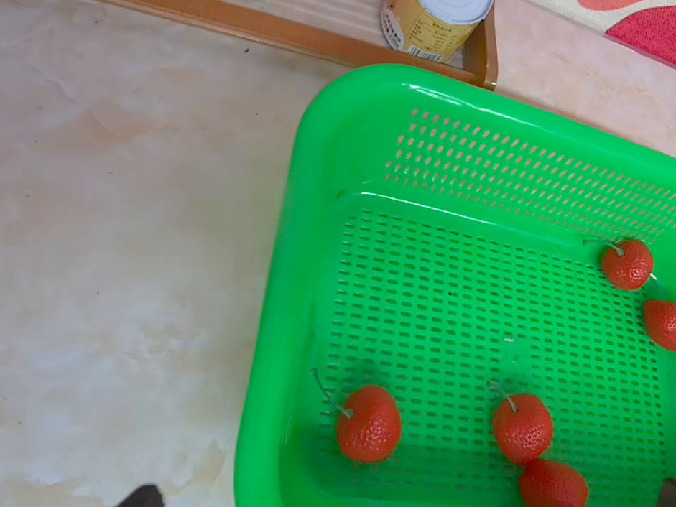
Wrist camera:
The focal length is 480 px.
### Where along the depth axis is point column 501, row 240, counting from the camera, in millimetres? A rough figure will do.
Roughly 367 millimetres

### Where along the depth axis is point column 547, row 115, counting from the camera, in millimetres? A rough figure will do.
Roughly 290 millimetres

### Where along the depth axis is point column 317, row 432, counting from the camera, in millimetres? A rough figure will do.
Roughly 301 millimetres

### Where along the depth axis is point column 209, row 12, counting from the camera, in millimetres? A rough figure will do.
Roughly 345 millimetres

